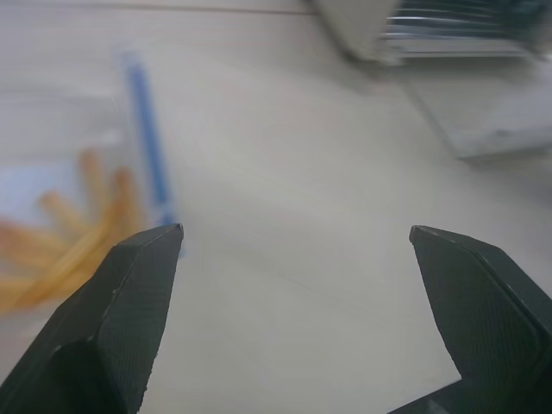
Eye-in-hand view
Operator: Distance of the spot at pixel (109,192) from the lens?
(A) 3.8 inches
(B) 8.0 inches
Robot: (B) 8.0 inches
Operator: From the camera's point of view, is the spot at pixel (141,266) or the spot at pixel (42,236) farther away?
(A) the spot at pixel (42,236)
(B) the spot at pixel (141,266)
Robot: (A) the spot at pixel (42,236)
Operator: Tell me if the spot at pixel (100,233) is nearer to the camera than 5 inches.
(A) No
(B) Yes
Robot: (A) No
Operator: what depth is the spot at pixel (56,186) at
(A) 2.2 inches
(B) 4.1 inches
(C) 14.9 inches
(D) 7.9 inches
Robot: (D) 7.9 inches
